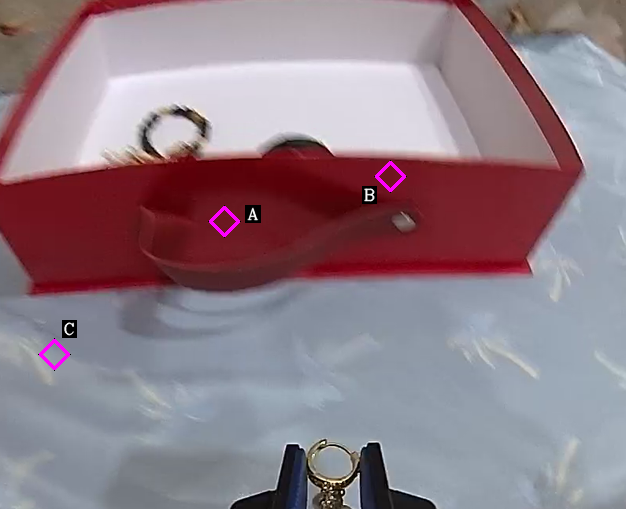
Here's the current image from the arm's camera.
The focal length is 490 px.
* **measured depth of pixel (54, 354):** 24 centimetres
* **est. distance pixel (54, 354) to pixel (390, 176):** 20 centimetres
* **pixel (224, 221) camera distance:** 25 centimetres
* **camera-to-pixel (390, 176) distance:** 23 centimetres
